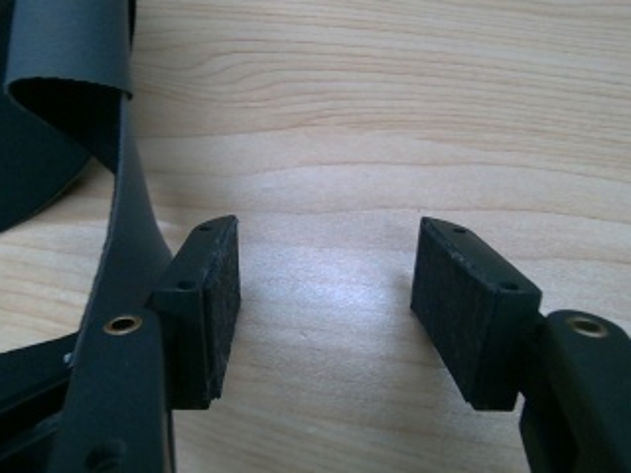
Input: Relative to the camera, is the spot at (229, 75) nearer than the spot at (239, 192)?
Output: No
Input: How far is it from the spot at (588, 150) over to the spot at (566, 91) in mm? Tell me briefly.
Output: Just about 26 millimeters.
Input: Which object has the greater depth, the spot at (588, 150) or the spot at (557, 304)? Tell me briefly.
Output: It's the spot at (588, 150).
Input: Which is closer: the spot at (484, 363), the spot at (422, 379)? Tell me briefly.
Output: That's the spot at (484, 363).
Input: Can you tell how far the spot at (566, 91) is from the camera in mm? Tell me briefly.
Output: The depth is 150 millimeters.
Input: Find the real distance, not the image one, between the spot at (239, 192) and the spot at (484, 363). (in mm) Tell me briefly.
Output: That's roughly 82 millimeters.
